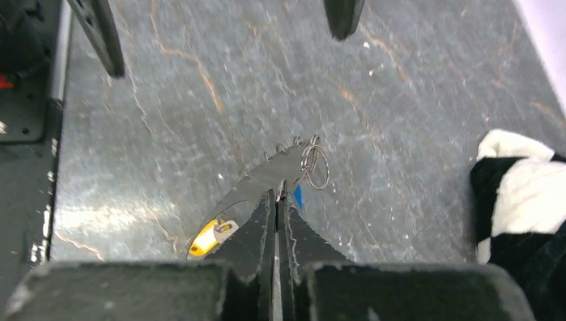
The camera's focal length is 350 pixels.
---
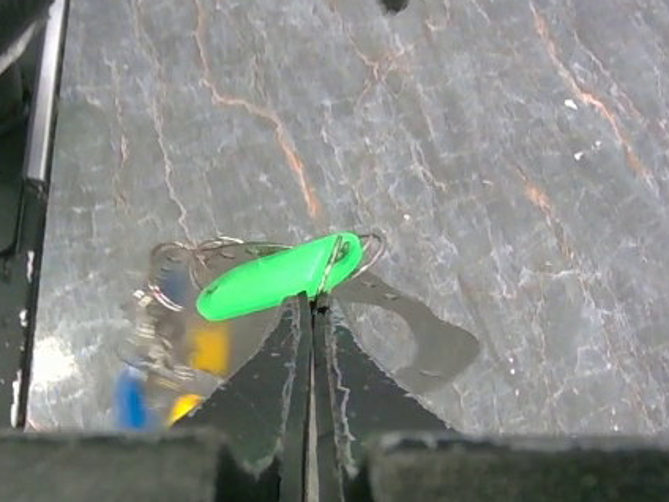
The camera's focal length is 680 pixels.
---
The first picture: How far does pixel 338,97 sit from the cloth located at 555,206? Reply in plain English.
My estimate is 25.8 centimeters.
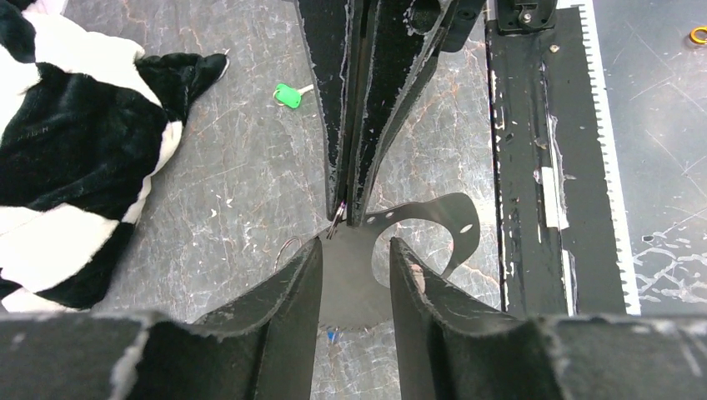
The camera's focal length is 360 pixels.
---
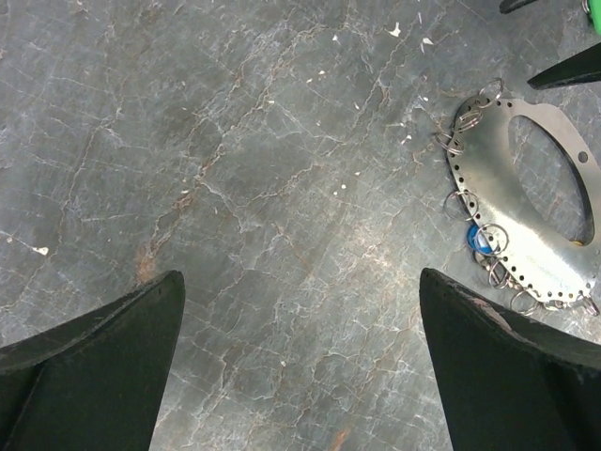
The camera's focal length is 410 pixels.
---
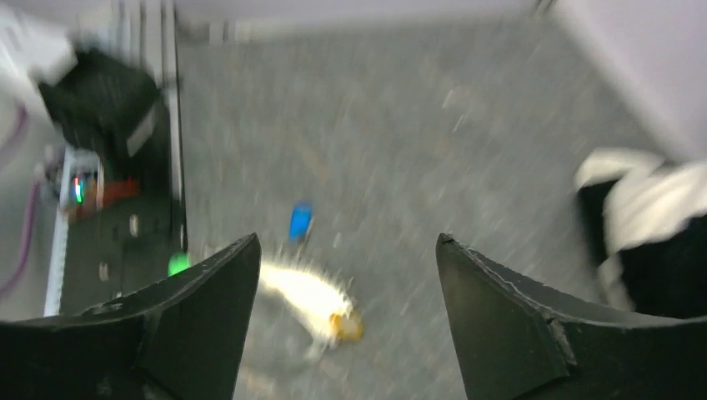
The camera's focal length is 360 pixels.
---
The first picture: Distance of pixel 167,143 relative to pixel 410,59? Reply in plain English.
Close to 36.3 centimeters.
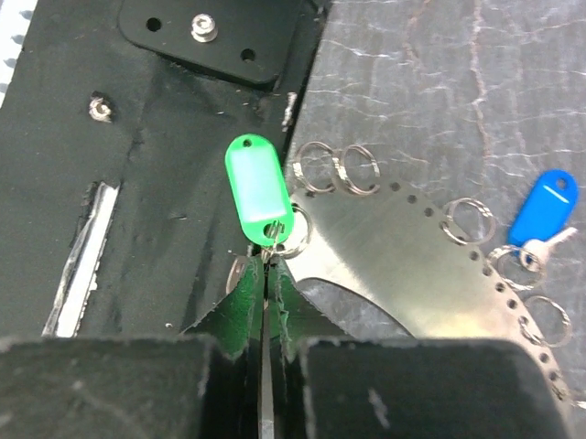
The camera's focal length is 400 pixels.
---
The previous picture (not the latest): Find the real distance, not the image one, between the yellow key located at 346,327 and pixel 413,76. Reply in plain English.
39.7 centimeters
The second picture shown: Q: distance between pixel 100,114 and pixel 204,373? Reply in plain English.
Around 18.2 centimeters.
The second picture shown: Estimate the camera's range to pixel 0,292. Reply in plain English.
I'd say 37.7 centimeters.
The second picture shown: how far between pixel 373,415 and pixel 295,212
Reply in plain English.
Around 36.5 centimeters, point to point.
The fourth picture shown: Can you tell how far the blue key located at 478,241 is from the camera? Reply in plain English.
Maybe 29.4 centimeters.
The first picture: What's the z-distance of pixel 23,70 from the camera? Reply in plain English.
Somewhere near 35.4 centimeters.
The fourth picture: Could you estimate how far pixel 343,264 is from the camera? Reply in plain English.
The depth is 27.0 centimeters.
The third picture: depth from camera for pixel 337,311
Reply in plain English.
40.6 centimeters from the camera.
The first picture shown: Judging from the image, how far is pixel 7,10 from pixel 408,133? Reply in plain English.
43.8 centimeters or so.
